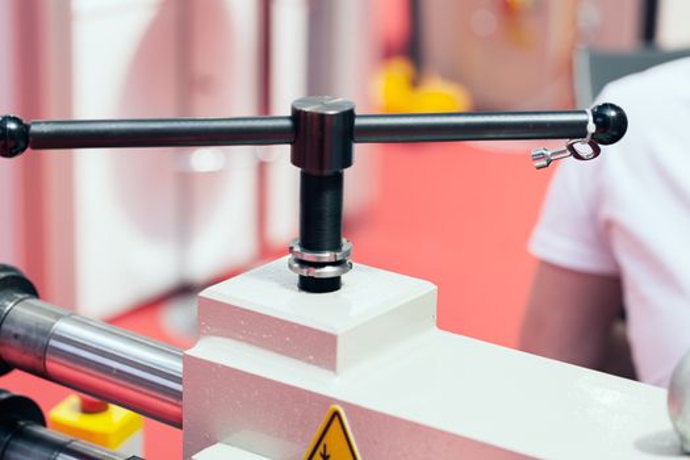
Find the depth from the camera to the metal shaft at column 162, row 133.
The camera is 101.4cm from the metal shaft at column 162, row 133.
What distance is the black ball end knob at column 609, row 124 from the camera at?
It's about 102.7cm away.
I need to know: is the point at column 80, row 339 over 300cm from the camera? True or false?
false
